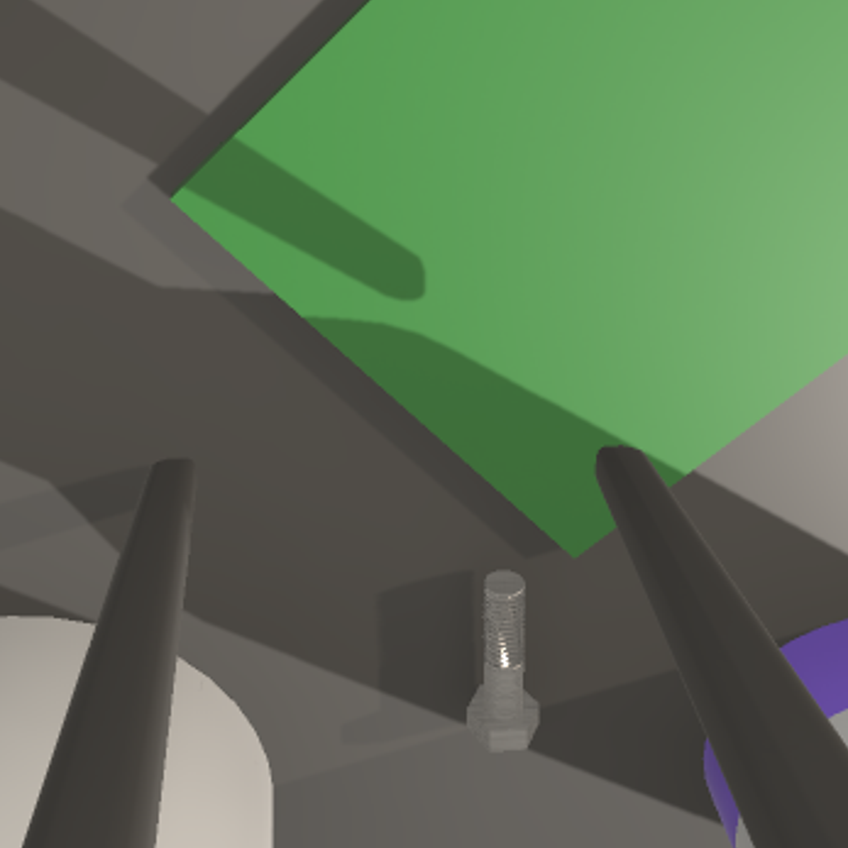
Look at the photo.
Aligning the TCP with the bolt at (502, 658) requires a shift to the right.
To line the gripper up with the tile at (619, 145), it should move 3 centimeters right and 3 centimeters up.
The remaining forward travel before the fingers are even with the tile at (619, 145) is 2 centimeters.
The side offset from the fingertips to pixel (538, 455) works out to 2 centimeters right.
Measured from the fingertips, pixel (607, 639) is 6 centimeters away.
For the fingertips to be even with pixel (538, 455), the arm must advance 2 centimeters.
